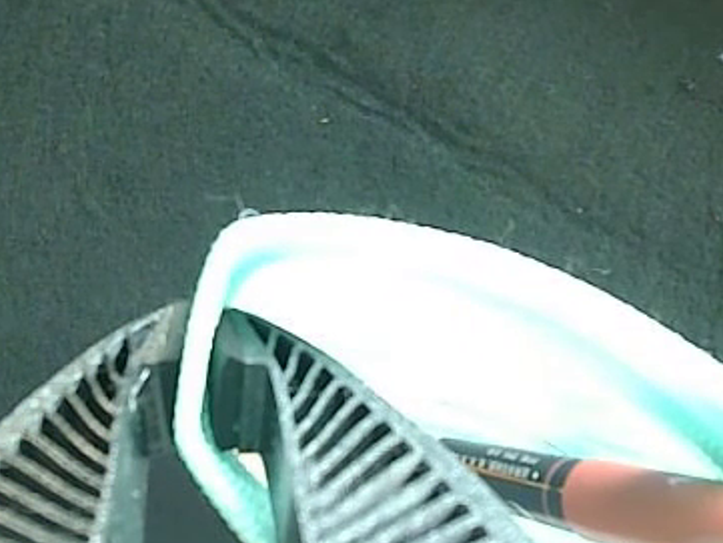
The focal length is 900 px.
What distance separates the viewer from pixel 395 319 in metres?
0.165

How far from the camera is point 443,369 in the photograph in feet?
0.549

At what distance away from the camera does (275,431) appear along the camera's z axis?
111 mm

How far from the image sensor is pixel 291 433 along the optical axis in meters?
0.106

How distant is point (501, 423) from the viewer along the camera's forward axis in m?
0.168

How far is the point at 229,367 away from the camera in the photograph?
0.121 m

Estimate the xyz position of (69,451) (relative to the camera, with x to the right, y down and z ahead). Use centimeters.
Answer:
(-3.3, 2.1, 10.3)

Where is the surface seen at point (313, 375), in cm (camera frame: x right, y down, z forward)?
(-0.6, 1.3, 11.6)

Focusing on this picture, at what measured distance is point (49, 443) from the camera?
0.104 metres

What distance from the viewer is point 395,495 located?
0.096 metres

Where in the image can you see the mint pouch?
(447, 285)

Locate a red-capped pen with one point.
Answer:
[687,517]
